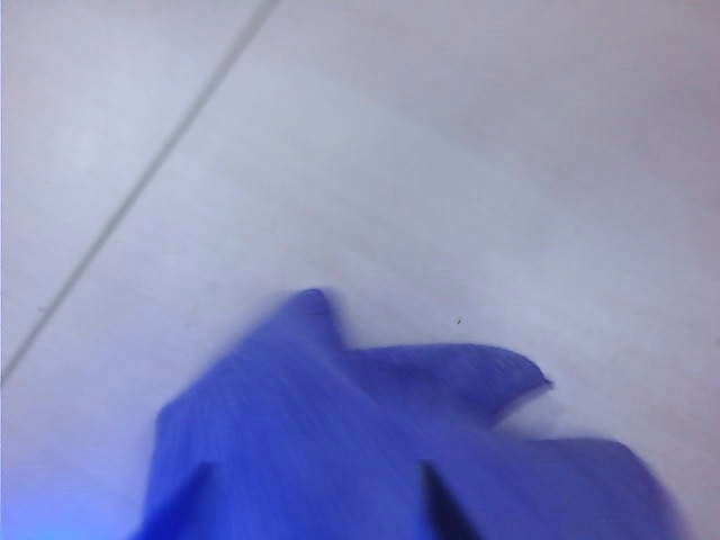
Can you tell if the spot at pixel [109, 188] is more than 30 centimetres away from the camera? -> no
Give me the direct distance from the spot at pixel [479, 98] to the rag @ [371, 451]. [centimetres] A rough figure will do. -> I get 18 centimetres.
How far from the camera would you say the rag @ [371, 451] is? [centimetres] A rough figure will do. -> It's roughly 21 centimetres from the lens.
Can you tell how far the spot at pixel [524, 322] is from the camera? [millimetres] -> 239 millimetres, roughly.
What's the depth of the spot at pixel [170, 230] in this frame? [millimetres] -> Depth: 243 millimetres.
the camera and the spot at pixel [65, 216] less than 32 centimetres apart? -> yes
